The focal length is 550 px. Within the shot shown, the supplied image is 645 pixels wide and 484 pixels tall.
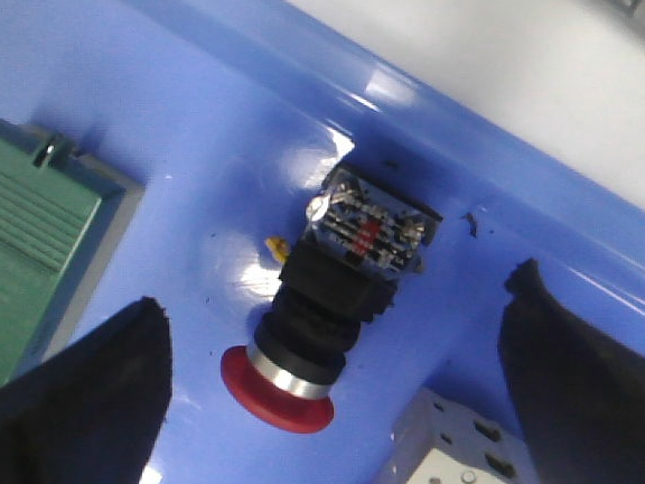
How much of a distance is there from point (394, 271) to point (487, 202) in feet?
0.13

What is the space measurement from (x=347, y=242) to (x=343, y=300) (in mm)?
17

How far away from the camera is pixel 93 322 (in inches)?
7.95

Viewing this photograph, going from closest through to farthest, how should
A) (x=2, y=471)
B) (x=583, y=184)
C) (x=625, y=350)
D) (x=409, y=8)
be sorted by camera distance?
(x=2, y=471)
(x=625, y=350)
(x=583, y=184)
(x=409, y=8)

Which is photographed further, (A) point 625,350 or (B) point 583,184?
(B) point 583,184

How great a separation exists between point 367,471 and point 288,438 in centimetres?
3.0

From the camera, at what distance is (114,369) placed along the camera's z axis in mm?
88

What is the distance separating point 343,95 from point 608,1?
84 millimetres

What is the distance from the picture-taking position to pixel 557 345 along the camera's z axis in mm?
91

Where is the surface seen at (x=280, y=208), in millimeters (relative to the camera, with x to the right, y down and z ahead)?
(-14, -11, 186)

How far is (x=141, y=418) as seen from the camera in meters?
0.10

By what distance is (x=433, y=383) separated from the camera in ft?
0.63

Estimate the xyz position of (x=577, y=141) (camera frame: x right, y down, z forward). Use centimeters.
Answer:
(8.3, -3.3, 17.6)

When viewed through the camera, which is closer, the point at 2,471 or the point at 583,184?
the point at 2,471

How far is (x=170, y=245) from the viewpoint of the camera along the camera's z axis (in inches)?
7.61

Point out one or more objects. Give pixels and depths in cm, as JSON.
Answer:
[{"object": "blue tray floor", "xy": [201, 131], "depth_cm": 18.4}, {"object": "button", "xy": [334, 312], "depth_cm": 16.2}, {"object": "green block", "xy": [31, 244], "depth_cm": 16.6}, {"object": "white breaker", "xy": [457, 456], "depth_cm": 15.8}]

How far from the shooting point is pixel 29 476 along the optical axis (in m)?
0.07

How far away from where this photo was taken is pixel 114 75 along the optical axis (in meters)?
0.18
